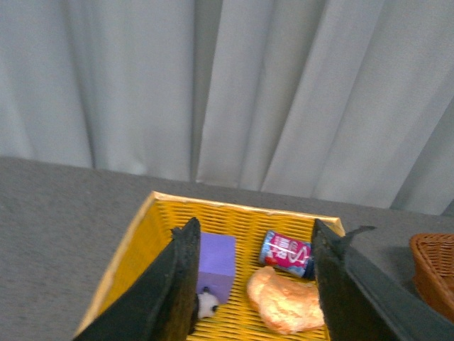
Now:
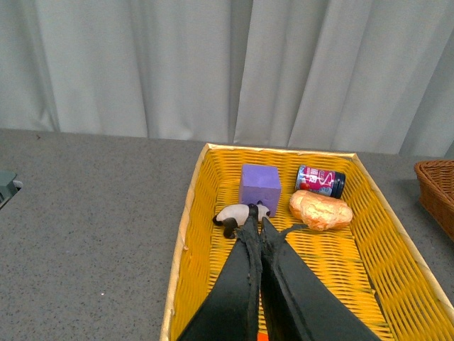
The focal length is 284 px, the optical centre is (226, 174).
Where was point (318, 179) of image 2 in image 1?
[288, 253]
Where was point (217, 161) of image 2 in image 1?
[165, 215]
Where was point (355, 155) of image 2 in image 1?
[338, 220]
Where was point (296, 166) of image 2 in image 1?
[263, 229]
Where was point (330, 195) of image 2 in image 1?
[302, 276]
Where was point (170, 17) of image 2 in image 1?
[116, 28]
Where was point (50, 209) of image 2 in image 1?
out of view
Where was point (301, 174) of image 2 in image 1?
[267, 244]
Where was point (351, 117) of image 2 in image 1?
[338, 165]
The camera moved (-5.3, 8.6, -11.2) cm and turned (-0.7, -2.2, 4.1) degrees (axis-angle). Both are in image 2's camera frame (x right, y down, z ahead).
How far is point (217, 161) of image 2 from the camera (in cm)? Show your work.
Match in image 1: (165, 215)
Lens distortion: small
Corrected for the turn = (165, 215) rotated by (0.7, 2.2, -4.1) degrees = (179, 215)
Shift in y = 215 − 161 = 54 px
Pixels from centre = 215 − 174 = 41 px
Depth = (focal length × move down − pixels from centre × move ahead) / shift = (284 × 8.6 − 41 × (-11.2)) / 54 = (2442.4 − (-459.2)) / 54 = 2901.6 / 54 = 53.7 cm
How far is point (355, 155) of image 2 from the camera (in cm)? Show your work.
Match in image 1: (338, 220)
Lens distortion: small
Corrected for the turn = (338, 220) rotated by (0.7, 2.2, -4.1) degrees = (354, 209)
Shift in y = 209 − 155 = 54 px
Pixels from centre = 209 − 174 = 35 px
Depth = (focal length × move down − pixels from centre × move ahead) / shift = (284 × 8.6 − 35 × (-11.2)) / 54 = (2442.4 − (-392)) / 54 = 2834.4 / 54 = 52.5 cm
